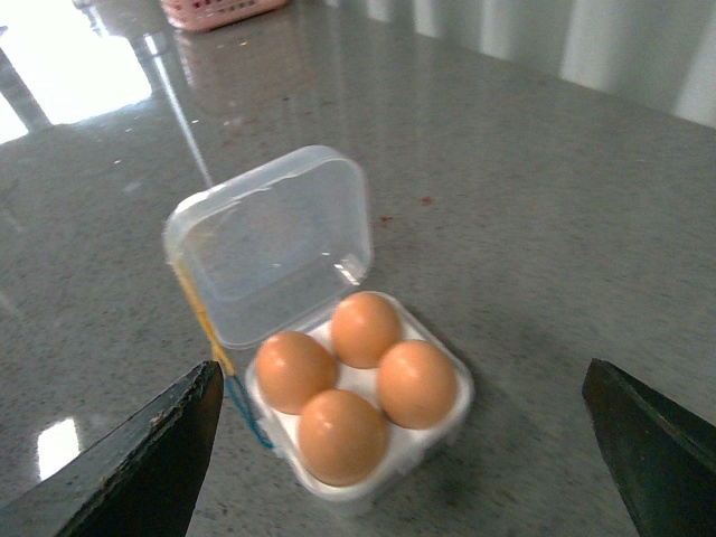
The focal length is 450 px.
### Looking at the image, how far left or right of the fingertips is the uppermost egg at pixel (366,327)?
0.4 cm left

### How far forward of the tool tip is the uppermost egg at pixel (366,327), along the tool axis?
A: 6.0 cm B: 3.0 cm C: 12.1 cm
C

